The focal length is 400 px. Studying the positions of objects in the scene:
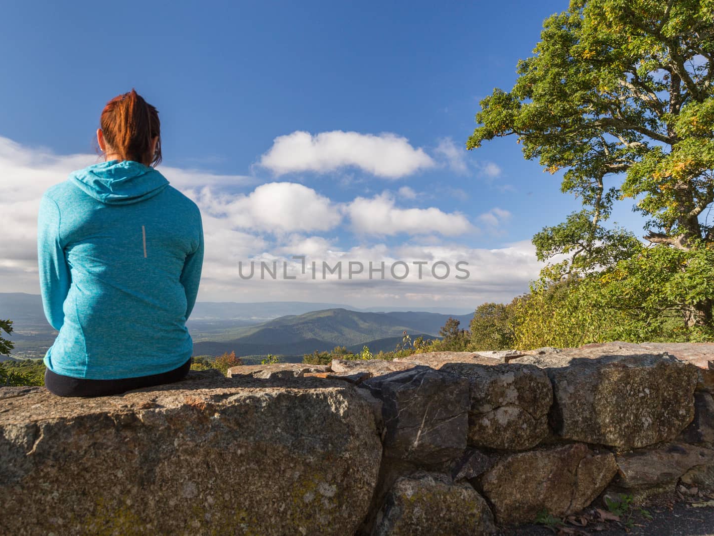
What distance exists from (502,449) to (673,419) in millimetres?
1479

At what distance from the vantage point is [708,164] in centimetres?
780

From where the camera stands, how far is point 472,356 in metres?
3.61

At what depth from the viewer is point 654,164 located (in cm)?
881

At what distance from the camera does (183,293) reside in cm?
197

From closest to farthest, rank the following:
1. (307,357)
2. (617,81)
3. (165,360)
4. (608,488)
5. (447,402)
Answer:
(165,360) → (447,402) → (608,488) → (617,81) → (307,357)

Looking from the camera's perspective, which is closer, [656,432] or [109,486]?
[109,486]

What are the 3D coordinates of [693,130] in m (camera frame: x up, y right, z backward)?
(2.84, 6.97, -8.33)

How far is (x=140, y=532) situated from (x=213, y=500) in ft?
0.96

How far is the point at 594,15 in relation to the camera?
983 cm

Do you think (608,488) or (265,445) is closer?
(265,445)

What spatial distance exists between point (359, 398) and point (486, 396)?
37.5 inches

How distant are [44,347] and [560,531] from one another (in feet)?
269

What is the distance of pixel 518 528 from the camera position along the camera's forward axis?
2.59 m

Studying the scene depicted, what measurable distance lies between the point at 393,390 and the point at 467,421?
54 cm

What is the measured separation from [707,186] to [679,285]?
385 cm

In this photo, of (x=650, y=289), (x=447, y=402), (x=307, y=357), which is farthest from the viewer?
(x=307, y=357)

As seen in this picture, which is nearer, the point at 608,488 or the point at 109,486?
the point at 109,486

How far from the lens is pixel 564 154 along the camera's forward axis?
1202 centimetres

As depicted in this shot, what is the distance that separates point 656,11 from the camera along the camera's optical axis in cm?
893

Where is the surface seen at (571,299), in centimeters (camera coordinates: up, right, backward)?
(-76, 519, -970)

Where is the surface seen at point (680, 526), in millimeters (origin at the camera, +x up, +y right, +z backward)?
(-1746, 2183, -2710)

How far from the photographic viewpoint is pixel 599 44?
10115 mm
